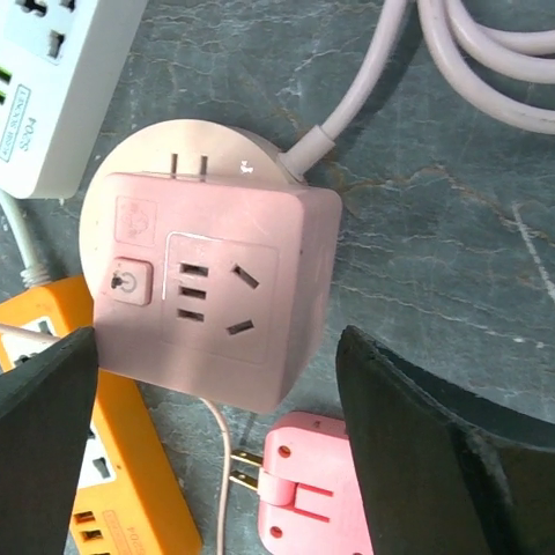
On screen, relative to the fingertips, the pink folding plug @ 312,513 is lower.
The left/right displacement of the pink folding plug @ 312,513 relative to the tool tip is 4.0 cm to the right.
